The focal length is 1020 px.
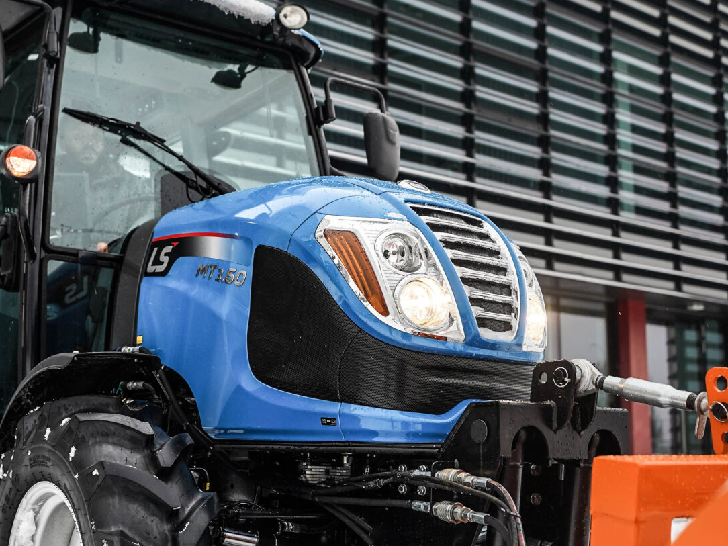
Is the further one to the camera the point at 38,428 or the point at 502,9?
the point at 502,9

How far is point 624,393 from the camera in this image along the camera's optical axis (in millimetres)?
2405

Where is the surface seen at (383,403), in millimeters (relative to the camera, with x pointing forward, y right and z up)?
(2445, 46, -315)

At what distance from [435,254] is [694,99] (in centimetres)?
1244

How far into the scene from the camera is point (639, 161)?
1310cm

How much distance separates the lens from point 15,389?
3.12 meters

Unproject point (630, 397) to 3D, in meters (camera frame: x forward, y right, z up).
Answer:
(2.46, 0.63, -0.30)

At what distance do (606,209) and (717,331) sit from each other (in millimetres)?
3135

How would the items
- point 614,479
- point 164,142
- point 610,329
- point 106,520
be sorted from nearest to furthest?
point 614,479, point 106,520, point 164,142, point 610,329

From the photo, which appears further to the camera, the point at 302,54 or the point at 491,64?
the point at 491,64

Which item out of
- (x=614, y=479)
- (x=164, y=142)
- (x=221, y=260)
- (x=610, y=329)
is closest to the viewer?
(x=614, y=479)

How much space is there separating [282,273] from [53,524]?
0.93 metres

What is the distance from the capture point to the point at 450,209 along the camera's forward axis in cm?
284

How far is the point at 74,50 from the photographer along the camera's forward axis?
3.27 meters

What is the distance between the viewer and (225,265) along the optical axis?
8.90 feet

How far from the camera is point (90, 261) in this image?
10.1ft

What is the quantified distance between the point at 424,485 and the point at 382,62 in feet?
28.4

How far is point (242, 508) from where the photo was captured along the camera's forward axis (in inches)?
107

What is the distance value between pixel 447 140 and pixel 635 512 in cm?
946

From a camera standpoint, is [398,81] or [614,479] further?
[398,81]

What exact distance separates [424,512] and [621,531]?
63cm

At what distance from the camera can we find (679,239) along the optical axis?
13.3m

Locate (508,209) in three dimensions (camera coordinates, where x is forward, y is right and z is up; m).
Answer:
(11.34, 1.57, 0.68)
